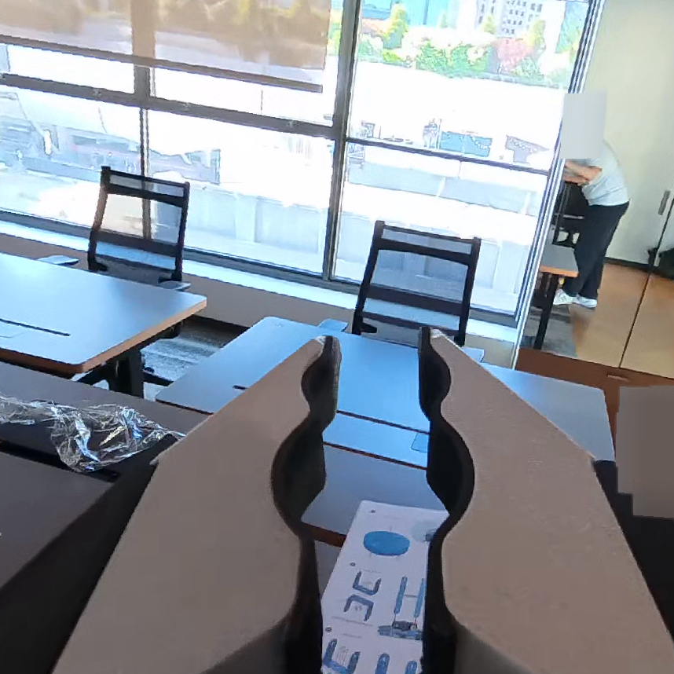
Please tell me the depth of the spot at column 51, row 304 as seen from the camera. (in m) approximately 2.205 meters
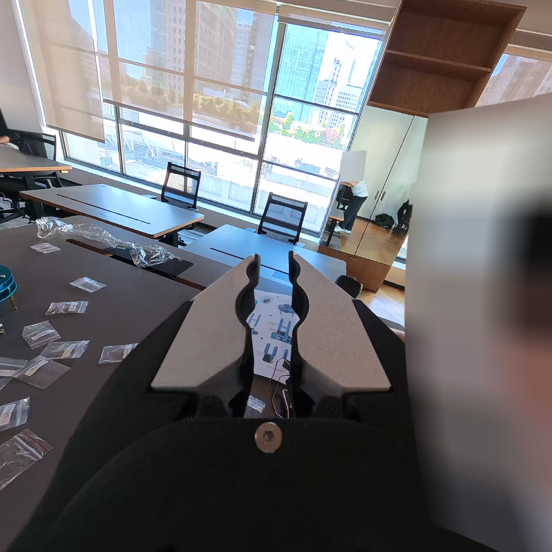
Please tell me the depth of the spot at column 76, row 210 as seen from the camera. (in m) approximately 1.789 meters
